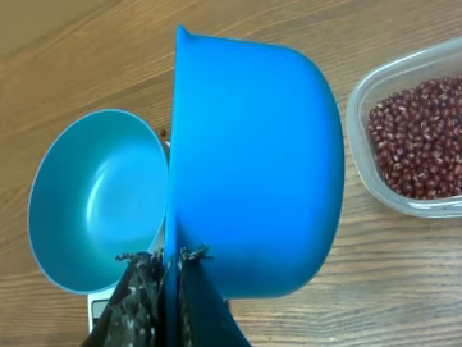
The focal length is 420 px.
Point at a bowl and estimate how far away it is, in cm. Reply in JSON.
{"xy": [96, 209], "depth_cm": 44.9}
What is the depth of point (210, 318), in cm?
6.3
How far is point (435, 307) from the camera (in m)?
0.304
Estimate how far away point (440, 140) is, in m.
0.297
